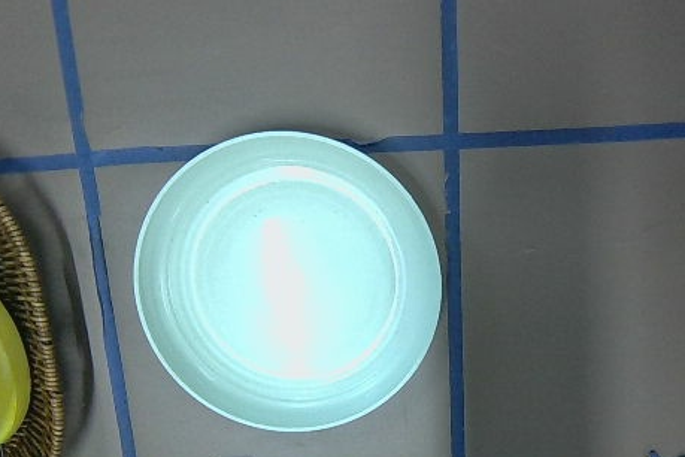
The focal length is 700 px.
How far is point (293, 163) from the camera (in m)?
0.440
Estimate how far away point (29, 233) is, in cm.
46.6
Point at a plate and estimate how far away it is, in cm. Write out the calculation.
Pixel: (288, 284)
Edges: (135, 281), (440, 281)
Apparent size = 440 - 135 = 305 px
Physical size ~ 19.7 cm
Depth = focal length * physical size / apparent size = 700 * 19.7 / 305 = 45.2 cm
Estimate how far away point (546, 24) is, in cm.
42.8
